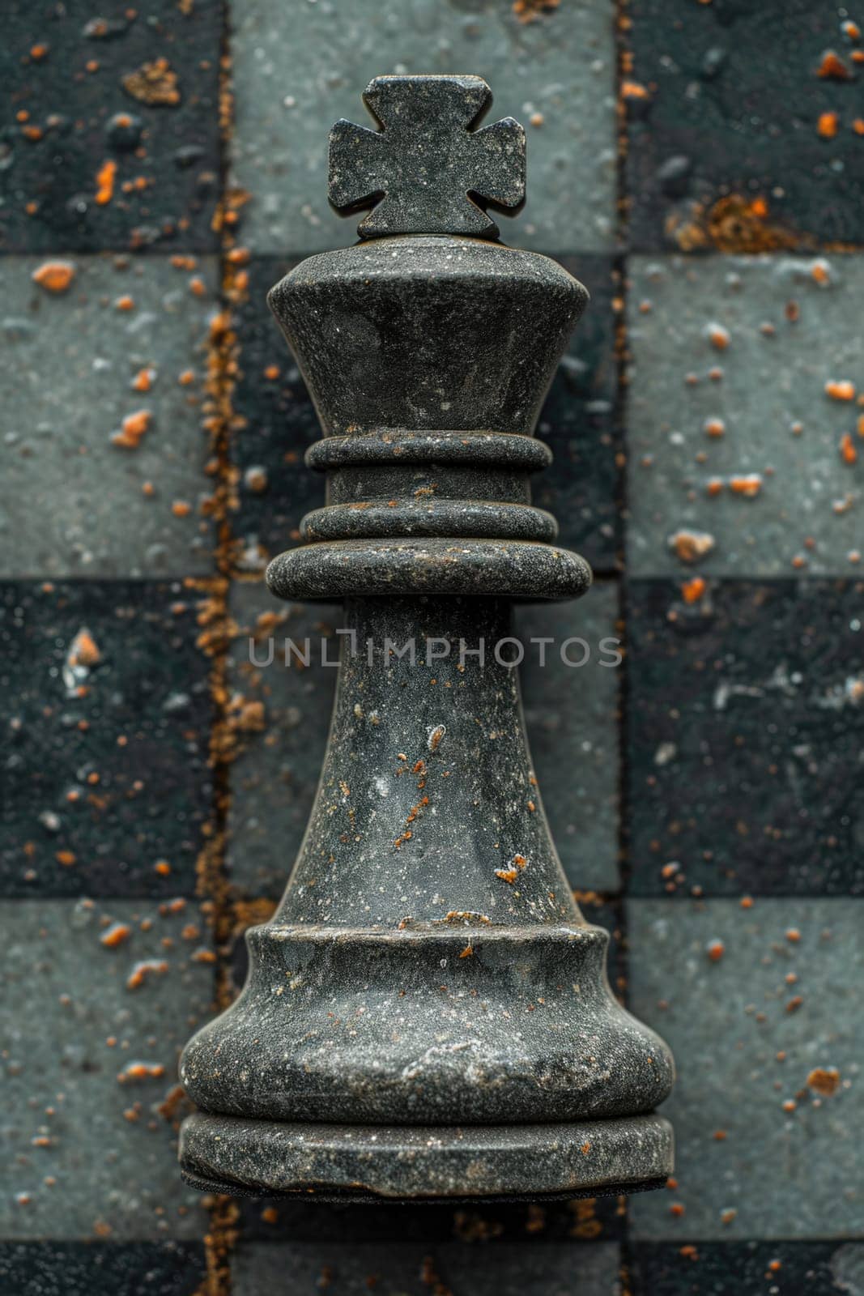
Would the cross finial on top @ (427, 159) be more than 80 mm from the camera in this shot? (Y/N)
Y
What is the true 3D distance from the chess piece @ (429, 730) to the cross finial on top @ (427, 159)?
5.0 cm
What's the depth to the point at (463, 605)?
19.2 cm
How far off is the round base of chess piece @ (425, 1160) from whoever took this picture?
17.6 cm
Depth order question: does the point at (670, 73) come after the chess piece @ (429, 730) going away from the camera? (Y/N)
Y
